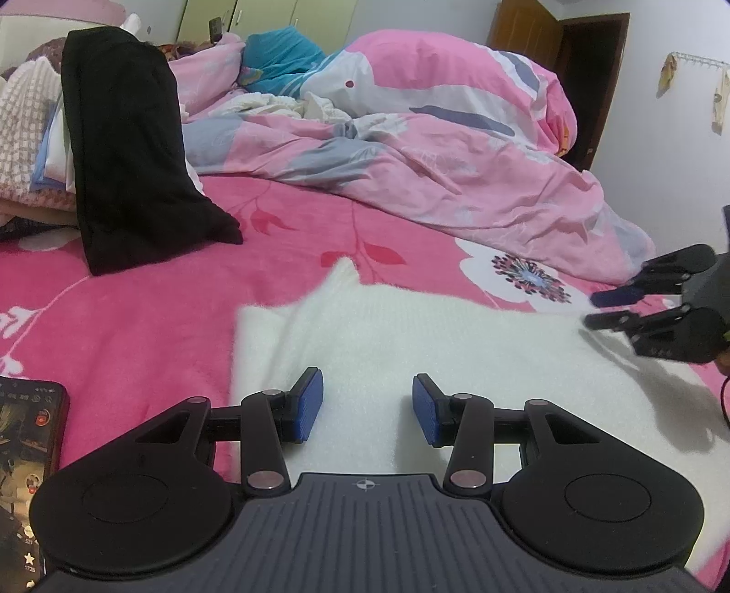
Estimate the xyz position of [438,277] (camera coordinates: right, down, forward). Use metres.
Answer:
(0.084, -0.022, 0.388)

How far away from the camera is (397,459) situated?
132 millimetres

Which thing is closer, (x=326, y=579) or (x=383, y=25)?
(x=326, y=579)

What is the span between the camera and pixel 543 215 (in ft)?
1.805

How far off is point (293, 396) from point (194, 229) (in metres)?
0.250

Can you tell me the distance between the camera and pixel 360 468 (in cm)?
12.5

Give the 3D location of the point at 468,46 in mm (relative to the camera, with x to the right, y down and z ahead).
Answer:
(280, -681, 722)

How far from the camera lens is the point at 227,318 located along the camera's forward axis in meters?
0.223

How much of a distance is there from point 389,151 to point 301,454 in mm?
551

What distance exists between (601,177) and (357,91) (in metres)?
1.739

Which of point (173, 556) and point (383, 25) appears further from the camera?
point (383, 25)

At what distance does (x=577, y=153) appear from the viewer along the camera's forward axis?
6.065ft

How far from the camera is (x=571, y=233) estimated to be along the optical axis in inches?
21.86

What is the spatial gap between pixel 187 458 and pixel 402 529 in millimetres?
48

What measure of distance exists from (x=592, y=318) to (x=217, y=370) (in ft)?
1.046

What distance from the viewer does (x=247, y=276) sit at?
0.281 meters

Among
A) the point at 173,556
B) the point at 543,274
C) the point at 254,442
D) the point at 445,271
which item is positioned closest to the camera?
the point at 173,556

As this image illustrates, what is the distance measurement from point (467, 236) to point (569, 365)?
327 mm

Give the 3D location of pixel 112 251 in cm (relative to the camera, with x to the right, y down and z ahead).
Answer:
(-21.2, -3.8, 23.0)

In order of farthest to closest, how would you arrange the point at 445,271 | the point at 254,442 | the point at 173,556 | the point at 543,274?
the point at 543,274 → the point at 445,271 → the point at 254,442 → the point at 173,556

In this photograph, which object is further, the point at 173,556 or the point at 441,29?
the point at 441,29

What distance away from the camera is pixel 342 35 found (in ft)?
5.290

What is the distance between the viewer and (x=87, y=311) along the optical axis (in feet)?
0.593
